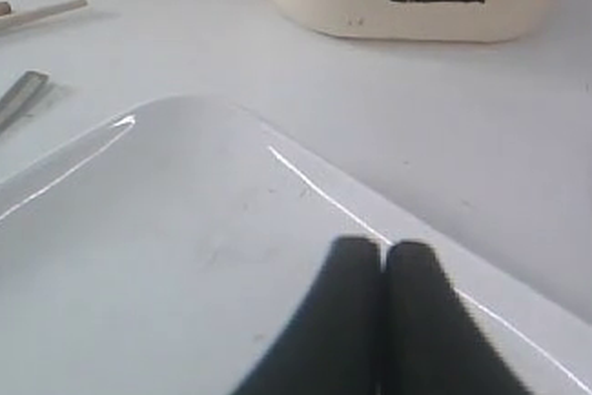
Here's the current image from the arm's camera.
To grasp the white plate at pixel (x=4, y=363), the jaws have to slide left.
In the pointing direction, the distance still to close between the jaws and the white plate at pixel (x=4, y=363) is 12 cm.
